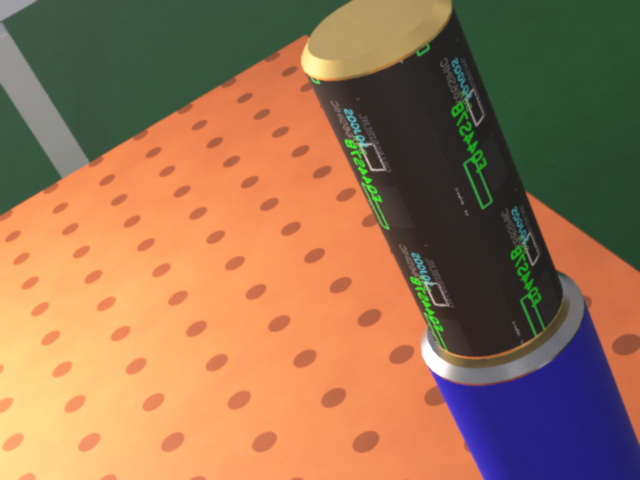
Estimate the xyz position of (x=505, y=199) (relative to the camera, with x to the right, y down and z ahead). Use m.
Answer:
(0.064, -0.014, 0.407)

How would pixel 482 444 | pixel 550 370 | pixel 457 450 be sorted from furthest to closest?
pixel 457 450 > pixel 482 444 > pixel 550 370

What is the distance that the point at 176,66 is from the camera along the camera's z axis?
3399 mm

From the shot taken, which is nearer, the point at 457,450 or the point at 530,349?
the point at 530,349

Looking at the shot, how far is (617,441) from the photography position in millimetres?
472

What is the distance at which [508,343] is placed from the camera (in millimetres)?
432

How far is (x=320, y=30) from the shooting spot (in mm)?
398

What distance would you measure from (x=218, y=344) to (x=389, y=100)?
0.61 metres

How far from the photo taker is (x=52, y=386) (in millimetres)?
1009

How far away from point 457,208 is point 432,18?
0.07 meters

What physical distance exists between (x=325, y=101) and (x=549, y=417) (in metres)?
0.15

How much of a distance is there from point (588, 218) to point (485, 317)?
170.9cm

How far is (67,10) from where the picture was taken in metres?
4.22

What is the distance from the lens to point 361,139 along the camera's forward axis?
388 mm

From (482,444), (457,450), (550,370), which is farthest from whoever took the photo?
(457,450)

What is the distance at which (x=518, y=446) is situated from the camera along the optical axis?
456 mm

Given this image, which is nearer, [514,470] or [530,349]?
[530,349]

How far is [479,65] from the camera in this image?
2.67 metres

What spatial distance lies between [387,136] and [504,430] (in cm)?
13.6

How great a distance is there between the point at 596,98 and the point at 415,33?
2081mm

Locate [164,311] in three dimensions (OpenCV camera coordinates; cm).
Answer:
(-13.5, 6.2, 102.9)

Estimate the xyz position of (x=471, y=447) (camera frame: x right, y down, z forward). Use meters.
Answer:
(0.061, 0.084, 0.478)

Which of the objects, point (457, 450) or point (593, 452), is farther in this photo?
point (457, 450)
